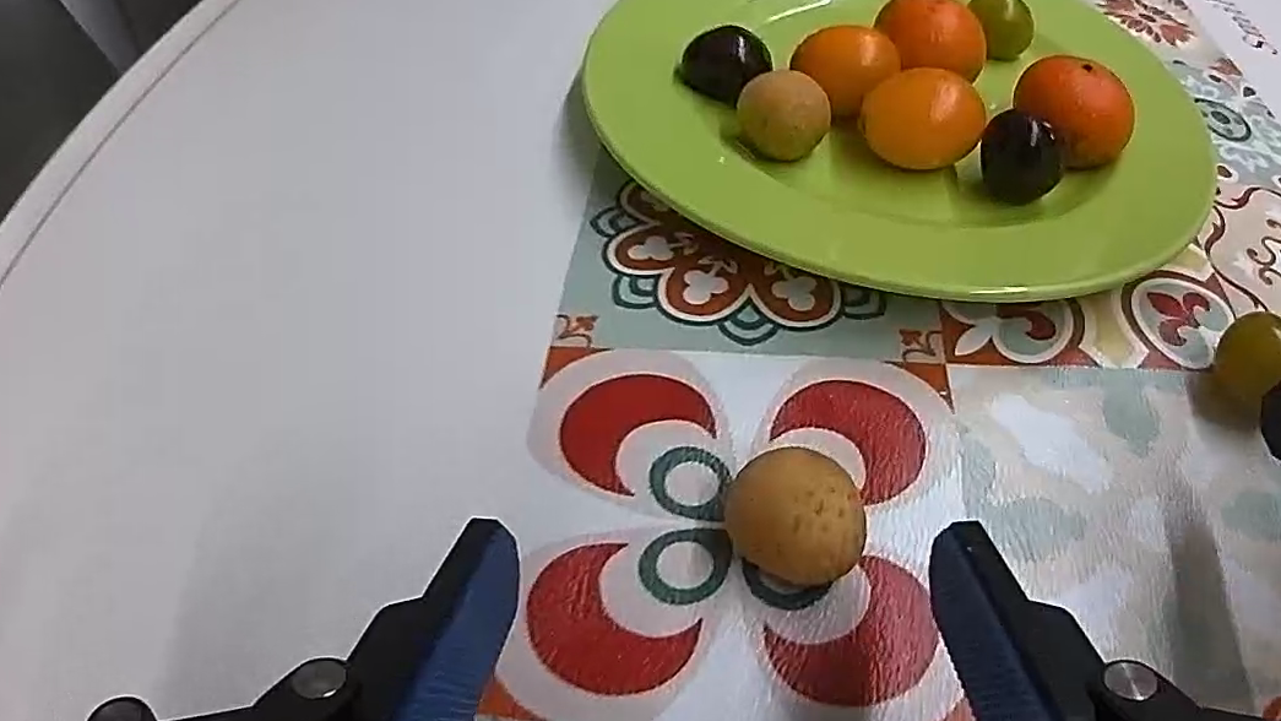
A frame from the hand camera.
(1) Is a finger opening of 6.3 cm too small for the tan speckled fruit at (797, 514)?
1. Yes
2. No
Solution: 2
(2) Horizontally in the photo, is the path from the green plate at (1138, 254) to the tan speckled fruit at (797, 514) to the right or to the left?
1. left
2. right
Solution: 1
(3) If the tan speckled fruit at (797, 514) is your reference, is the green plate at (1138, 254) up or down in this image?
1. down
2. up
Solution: 2
